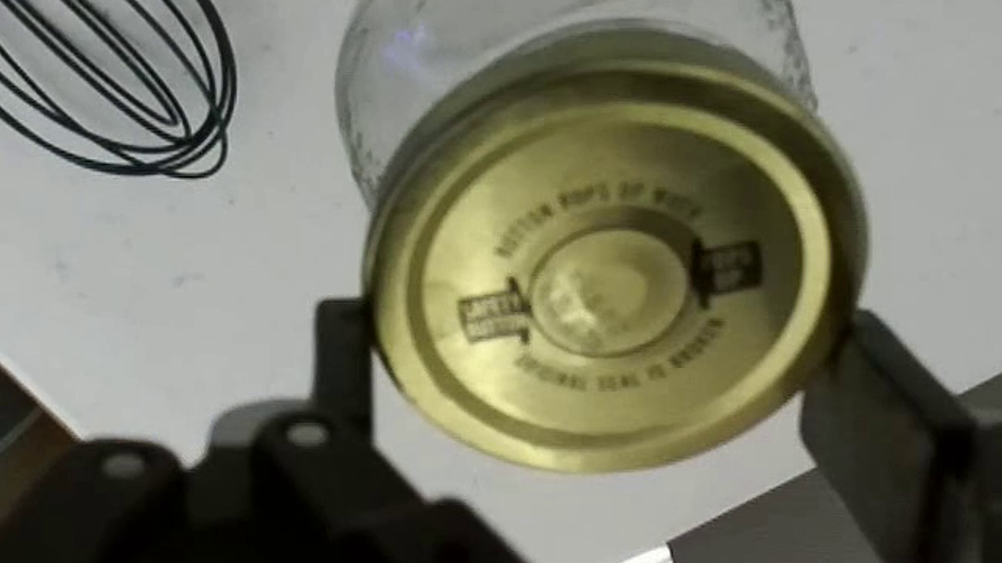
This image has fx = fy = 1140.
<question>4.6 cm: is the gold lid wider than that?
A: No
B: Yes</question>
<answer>B</answer>
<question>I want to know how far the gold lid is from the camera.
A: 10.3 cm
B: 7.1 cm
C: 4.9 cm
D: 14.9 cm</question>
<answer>D</answer>
